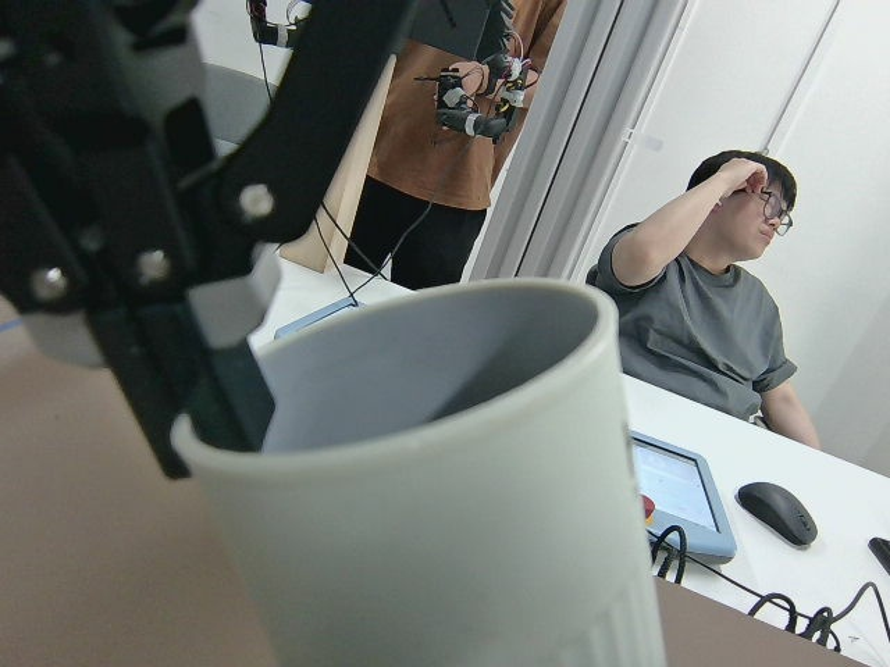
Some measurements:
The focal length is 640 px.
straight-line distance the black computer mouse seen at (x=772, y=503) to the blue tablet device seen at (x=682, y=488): 15.0 cm.
